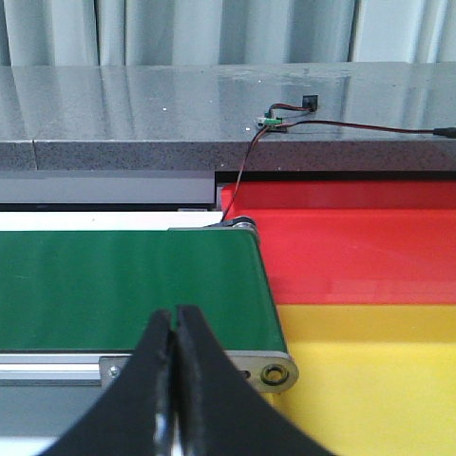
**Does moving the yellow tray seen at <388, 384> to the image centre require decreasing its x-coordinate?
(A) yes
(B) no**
(A)

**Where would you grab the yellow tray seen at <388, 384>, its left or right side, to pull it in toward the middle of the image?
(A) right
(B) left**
(B)

